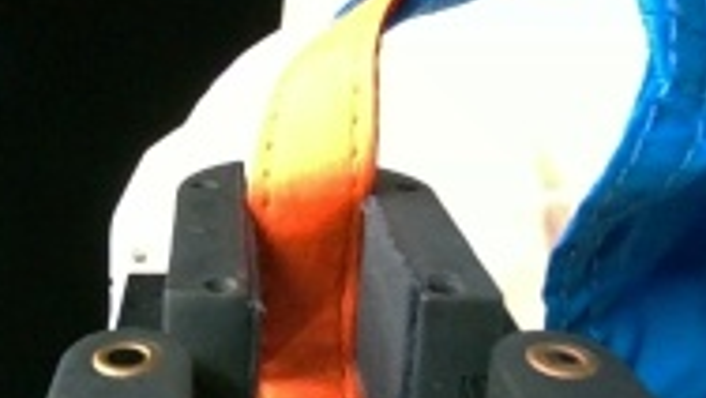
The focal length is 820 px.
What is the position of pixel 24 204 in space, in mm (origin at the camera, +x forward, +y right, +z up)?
(1197, -504, -9)

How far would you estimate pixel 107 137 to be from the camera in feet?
4.217

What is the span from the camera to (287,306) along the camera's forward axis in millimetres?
113

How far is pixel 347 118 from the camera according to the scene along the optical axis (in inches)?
4.54

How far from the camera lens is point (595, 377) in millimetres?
75

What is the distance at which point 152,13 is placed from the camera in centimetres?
133.8

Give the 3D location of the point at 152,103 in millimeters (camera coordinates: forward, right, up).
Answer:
(1338, -338, 161)

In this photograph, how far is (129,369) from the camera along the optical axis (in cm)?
7.1

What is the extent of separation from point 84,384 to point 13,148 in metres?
1.228

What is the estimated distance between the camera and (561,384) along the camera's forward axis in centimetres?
7.3

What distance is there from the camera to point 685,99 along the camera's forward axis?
102 mm

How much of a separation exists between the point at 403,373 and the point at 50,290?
124.4 centimetres

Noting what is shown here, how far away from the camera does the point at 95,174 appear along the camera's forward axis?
1.273 metres

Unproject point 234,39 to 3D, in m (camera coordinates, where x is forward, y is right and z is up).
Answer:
(1.446, -0.214, 0.287)
